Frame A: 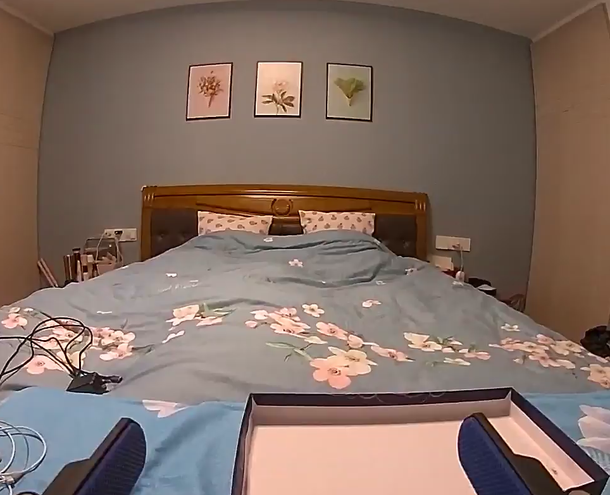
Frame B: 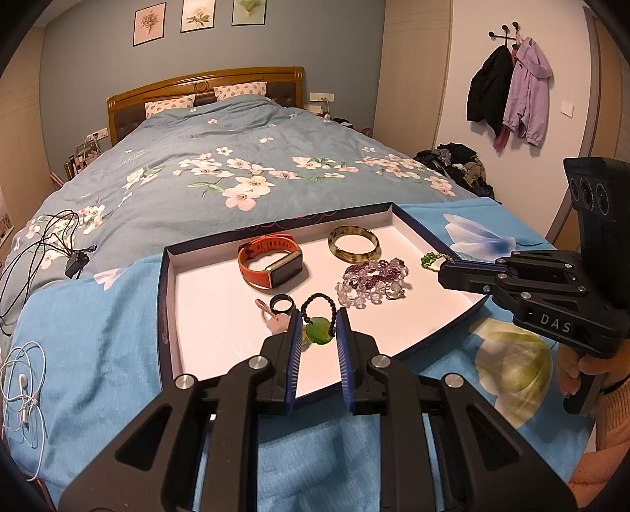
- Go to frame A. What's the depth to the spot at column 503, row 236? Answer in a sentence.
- Judging by eye, the spot at column 503, row 236 is 2.47 metres from the camera.
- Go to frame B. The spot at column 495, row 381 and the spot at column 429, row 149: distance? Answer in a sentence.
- The distance from the spot at column 495, row 381 to the spot at column 429, row 149 is 2.08 metres.
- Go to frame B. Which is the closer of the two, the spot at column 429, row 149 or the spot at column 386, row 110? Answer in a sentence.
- Looking at the spot at column 429, row 149 and the spot at column 386, row 110, what sits nearer the lens is the spot at column 429, row 149.
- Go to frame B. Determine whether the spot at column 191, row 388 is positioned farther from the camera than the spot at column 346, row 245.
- no
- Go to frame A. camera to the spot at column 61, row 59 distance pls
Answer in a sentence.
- Judging by eye, the spot at column 61, row 59 is 2.31 metres from the camera.
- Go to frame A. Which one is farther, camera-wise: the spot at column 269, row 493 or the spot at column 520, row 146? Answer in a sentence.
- In terms of distance to the camera, between the spot at column 269, row 493 and the spot at column 520, row 146 the larger belongs to the spot at column 520, row 146.
